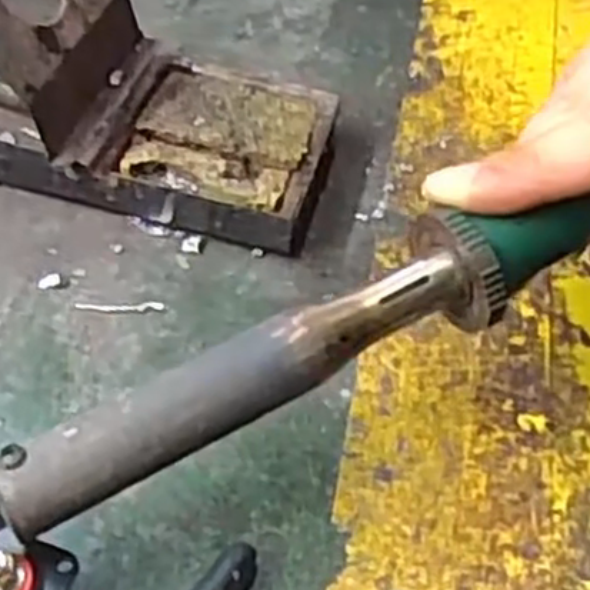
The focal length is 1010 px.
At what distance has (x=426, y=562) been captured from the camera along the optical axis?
265 mm

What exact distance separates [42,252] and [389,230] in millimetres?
117

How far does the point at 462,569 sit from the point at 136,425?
98mm

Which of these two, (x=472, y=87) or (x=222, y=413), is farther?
(x=472, y=87)

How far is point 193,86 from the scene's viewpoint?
368 mm

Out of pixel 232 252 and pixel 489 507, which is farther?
pixel 232 252

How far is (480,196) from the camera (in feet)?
0.807

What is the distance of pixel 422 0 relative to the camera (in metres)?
0.461

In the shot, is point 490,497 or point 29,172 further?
point 29,172

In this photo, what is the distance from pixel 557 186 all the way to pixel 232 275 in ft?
0.398

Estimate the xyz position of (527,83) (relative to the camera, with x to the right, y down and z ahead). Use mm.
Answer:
(95, -86, 422)

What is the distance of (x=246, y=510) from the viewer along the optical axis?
0.270m

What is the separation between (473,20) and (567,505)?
0.812 ft

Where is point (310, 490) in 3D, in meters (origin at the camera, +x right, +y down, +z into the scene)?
(0.004, 0.054, 0.277)

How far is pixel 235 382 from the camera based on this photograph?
23.0cm

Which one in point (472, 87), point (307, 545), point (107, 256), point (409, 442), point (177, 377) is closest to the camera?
point (177, 377)

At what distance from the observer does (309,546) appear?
264 millimetres

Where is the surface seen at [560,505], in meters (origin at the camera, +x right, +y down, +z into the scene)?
(0.073, 0.058, 0.281)

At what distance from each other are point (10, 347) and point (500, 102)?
223 mm

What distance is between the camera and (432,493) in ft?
0.917

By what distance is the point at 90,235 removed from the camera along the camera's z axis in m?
0.332

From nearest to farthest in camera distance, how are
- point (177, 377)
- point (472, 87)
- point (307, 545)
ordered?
point (177, 377) < point (307, 545) < point (472, 87)

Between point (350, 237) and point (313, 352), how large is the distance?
0.121 m
